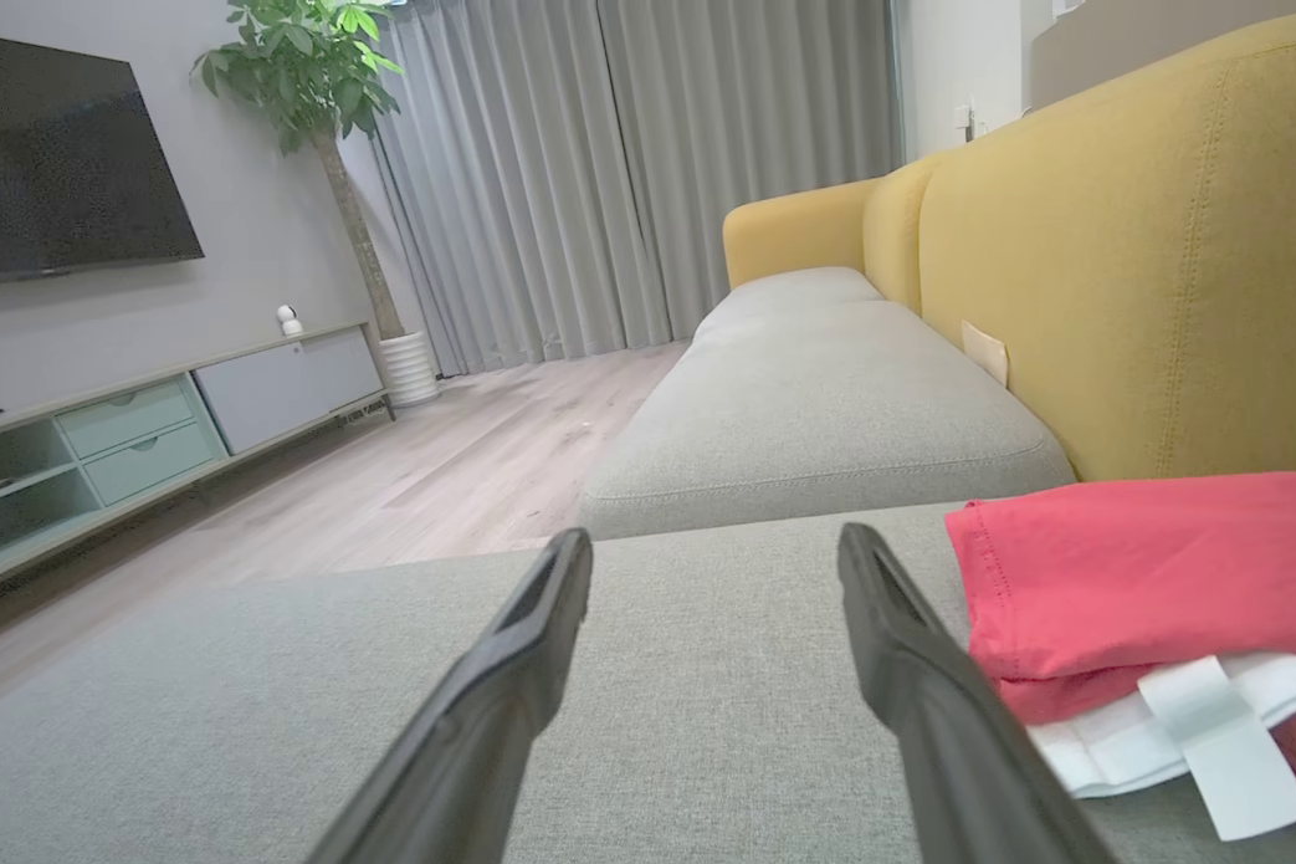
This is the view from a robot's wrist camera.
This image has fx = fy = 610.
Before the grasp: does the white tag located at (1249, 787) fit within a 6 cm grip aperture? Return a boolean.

true

